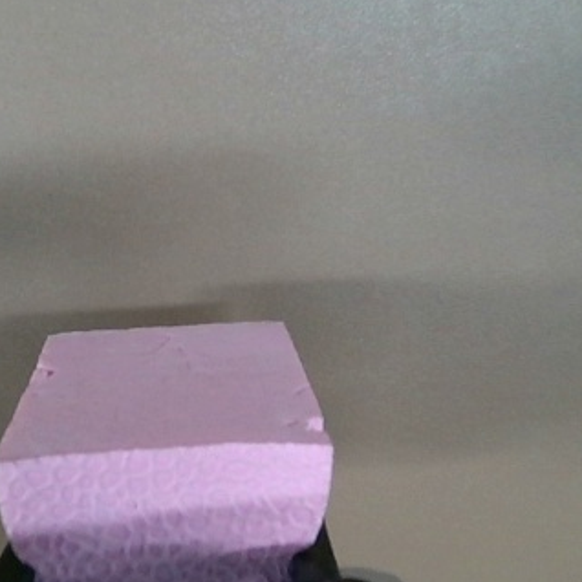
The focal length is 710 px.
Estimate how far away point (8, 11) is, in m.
0.212
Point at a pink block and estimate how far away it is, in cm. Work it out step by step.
Position in the image: (163, 463)
Endpoints: (0, 515), (323, 515)
Apparent size = 323 − 0 = 323 px
Physical size ≈ 5.7 cm
Distance = focal length × physical size ÷ apparent size = 710 × 5.7 ÷ 323 = 12.5 cm
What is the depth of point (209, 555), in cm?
12.6
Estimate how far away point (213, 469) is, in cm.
12.3
